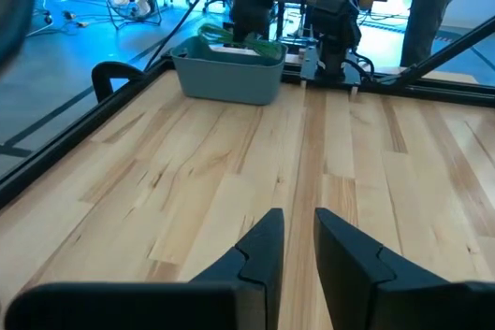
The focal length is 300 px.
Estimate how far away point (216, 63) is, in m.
0.540
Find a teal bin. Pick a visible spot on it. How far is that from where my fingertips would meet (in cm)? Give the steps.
Where the fingertips would meet: at (300, 224), depth ~ 11.0 cm
Teal bin: at (221, 76), depth ~ 55.6 cm
Forward = object depth - fingertip depth = 55.6 - 11.0 = 44.6 cm
Right of the fingertips ~ -10.4 cm
Down from the fingertips ~ -19.4 cm
Straight-line distance = sqrt(forward**2 + right**2 + down**2) = sqrt(44.6**2 + (-10.4)**2 + (-19.4)**2) = 49.7 cm
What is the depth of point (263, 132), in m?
0.510
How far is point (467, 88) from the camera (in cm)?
65.9
